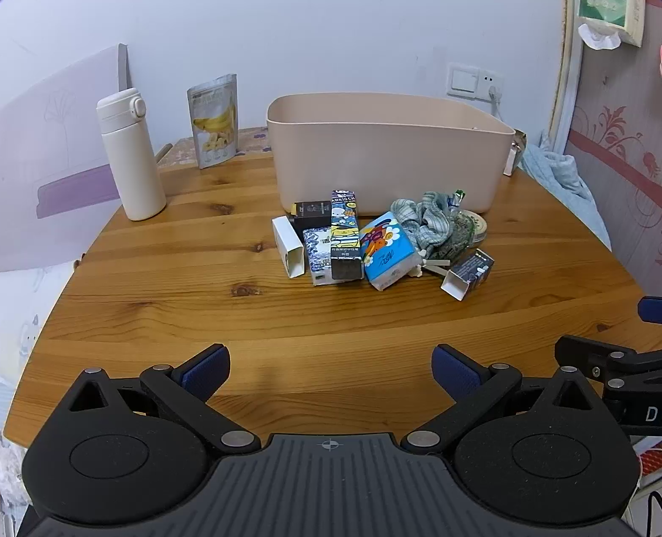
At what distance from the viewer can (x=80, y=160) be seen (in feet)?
1.844

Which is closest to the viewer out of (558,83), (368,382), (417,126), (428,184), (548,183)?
(368,382)

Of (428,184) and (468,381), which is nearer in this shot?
(468,381)

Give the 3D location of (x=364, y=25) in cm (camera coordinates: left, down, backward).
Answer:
(-7.8, -55.6, -56.1)

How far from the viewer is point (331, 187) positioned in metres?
0.327

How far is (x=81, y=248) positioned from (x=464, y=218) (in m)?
0.916

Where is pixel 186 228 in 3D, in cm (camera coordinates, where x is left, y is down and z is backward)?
(17.8, -4.9, -35.9)

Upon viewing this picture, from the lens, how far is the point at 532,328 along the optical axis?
0.775 ft

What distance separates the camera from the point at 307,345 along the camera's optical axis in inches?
9.14

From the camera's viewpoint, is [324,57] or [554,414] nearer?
[554,414]

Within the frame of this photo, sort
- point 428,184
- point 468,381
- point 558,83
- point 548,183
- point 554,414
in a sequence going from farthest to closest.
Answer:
point 558,83 > point 548,183 > point 428,184 > point 468,381 > point 554,414

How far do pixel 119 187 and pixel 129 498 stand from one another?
0.423 meters

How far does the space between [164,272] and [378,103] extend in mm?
390

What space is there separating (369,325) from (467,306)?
0.301 feet

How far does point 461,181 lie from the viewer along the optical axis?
32.7cm

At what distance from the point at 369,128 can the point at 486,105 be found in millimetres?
656

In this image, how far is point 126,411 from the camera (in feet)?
0.201

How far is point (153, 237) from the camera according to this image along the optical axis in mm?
347

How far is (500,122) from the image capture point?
13.40 inches

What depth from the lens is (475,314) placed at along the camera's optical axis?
0.252 meters

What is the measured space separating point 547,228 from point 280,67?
63.2 cm

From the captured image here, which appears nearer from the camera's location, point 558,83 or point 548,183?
point 548,183

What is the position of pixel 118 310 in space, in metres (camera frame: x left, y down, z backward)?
(0.207, 0.040, -0.256)
